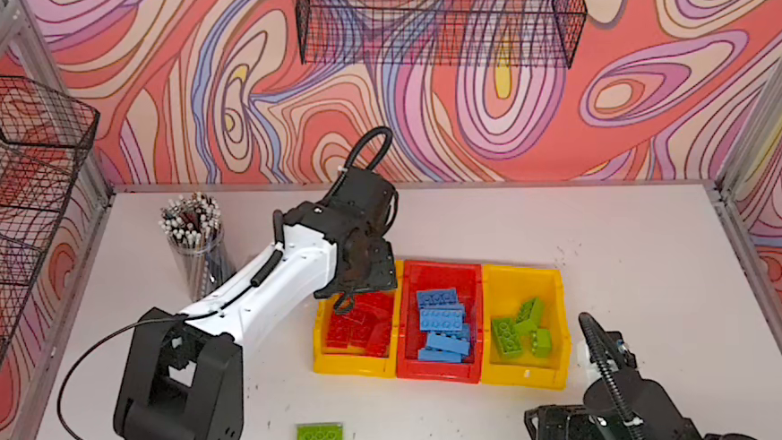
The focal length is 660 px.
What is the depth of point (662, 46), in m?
1.068
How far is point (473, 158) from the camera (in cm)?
125.7
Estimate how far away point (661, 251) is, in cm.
114.9
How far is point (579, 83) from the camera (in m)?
1.138
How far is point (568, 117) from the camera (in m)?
1.189
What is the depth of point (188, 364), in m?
0.577
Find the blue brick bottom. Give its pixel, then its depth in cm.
(445, 345), 97.5 cm
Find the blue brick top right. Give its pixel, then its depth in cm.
(441, 299), 105.0 cm
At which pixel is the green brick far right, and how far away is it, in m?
(508, 332), 1.013 m
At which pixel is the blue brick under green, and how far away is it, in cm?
(451, 323), 99.8 cm
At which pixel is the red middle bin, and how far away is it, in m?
(418, 275), 1.065 m
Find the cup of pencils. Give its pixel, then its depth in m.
(193, 226), 0.939 m
